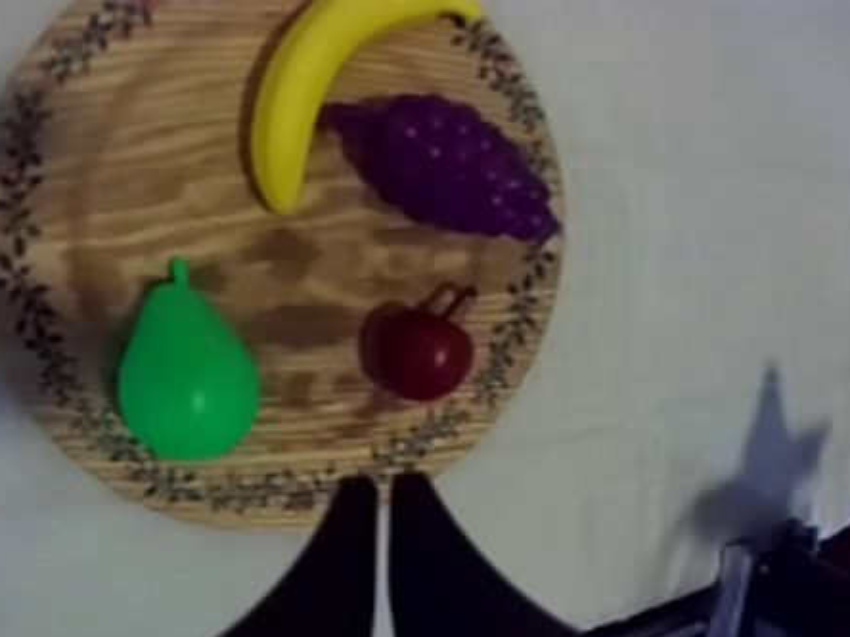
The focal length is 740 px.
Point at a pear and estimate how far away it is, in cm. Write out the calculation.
Position in the image: (186, 373)
Edges: (138, 318), (231, 449)
Size in the image = sqrt((231 - 138)^2 + (449 - 318)^2) = 161 px
Physical size ≈ 7.9 cm
Depth = focal length * physical size / size in the image = 740 * 7.9 / 161 = 36.3 cm
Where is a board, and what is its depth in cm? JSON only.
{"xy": [150, 171], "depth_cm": 36.6}
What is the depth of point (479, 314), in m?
0.446
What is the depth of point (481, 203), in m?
0.382
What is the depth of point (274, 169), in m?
0.364
